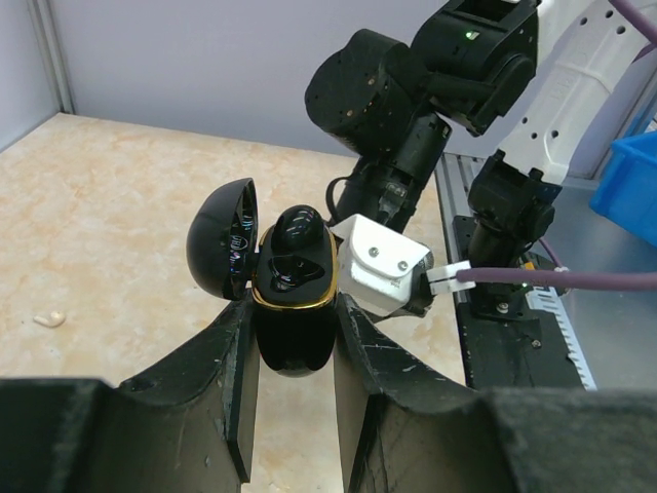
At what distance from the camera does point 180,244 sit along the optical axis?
21.97 inches

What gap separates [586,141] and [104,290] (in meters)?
0.812

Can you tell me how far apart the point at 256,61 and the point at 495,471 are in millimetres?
831

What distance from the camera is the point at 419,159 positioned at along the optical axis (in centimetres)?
33.0

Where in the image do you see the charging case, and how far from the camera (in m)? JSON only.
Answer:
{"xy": [296, 258], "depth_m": 0.132}

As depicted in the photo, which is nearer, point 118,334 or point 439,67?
point 439,67

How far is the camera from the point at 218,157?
741 mm

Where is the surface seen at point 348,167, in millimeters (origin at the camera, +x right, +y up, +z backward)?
(33, 135, -770)

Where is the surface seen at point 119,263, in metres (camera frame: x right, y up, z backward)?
(-0.253, -0.021, -0.519)

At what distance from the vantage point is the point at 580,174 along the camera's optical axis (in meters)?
0.846

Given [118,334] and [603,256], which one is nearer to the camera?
[118,334]

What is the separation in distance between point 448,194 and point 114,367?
1.821ft

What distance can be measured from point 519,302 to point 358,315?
18.94 inches

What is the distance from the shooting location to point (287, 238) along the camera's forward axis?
0.133 metres

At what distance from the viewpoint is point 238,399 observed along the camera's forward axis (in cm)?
8.7

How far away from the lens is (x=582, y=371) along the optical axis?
0.487 meters

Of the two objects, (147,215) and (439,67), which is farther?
(147,215)

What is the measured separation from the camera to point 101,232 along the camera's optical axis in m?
0.556
